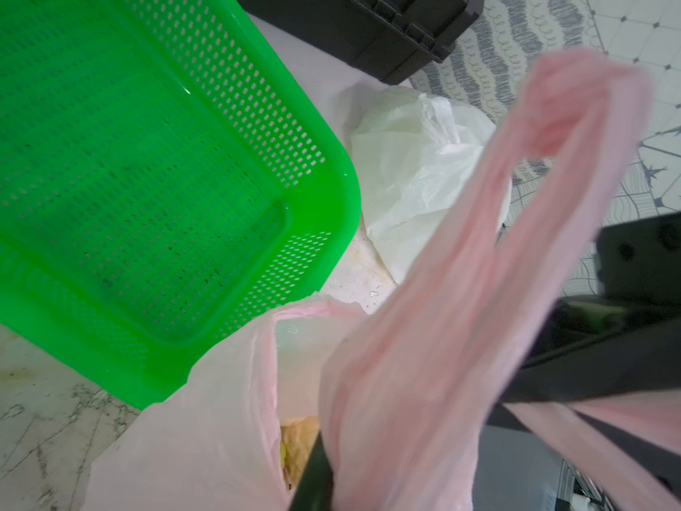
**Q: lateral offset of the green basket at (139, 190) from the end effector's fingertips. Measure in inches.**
left 7.6 in

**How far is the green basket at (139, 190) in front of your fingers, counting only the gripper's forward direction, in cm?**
21.6 cm

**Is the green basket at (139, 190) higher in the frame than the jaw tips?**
yes

